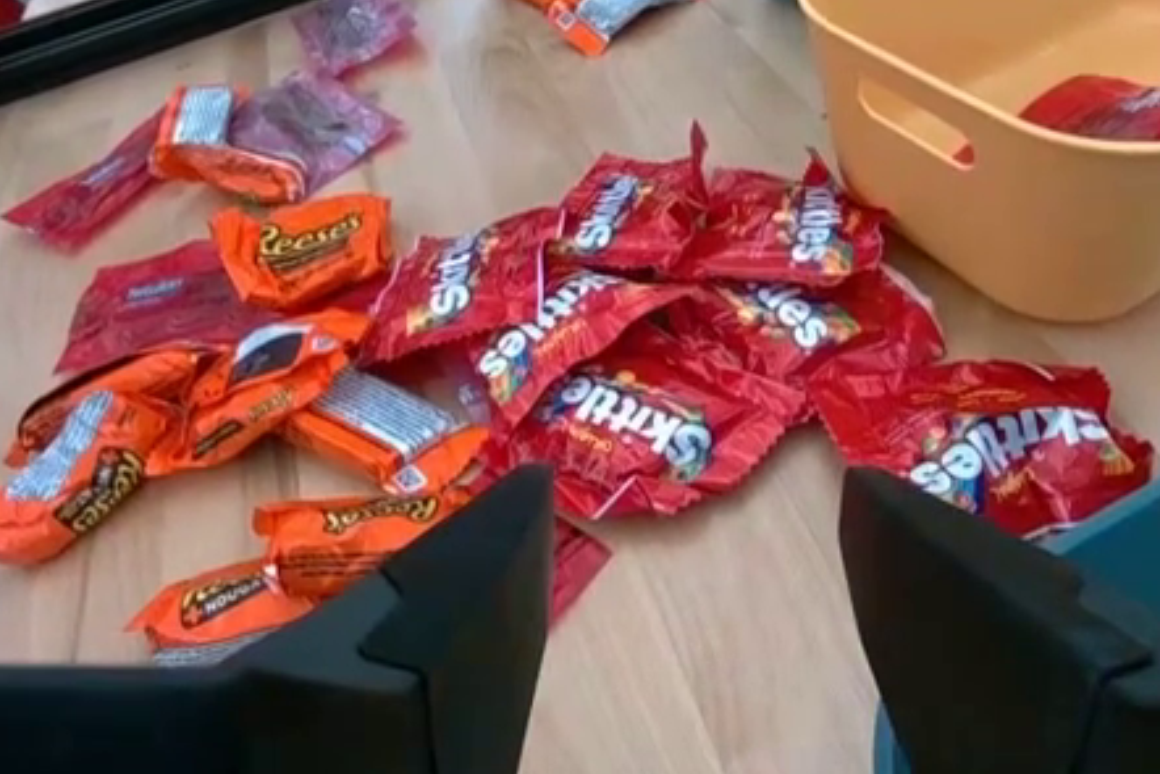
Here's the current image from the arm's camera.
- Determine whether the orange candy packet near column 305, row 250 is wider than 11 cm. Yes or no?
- No.
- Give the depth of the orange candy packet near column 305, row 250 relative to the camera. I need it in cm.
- About 33.7 cm.
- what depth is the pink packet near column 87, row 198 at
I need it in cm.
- Somewhere near 42.1 cm.
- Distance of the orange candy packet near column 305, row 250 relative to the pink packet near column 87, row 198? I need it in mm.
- I'd say 167 mm.
